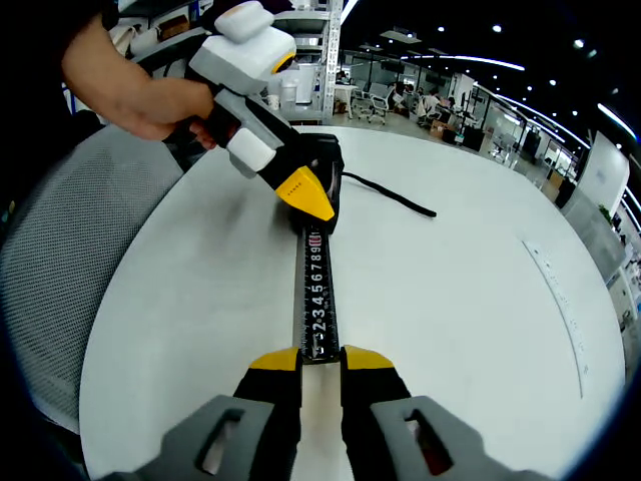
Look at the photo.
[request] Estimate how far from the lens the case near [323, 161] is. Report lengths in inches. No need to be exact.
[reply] 7
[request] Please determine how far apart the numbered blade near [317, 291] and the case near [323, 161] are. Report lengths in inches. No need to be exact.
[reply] 4
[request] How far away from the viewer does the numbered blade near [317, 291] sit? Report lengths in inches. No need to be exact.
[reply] 6
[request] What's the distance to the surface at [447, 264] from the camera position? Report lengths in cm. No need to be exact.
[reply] 20
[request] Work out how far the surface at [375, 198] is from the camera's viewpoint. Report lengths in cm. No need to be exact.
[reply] 27
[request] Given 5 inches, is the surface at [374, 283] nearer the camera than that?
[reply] no
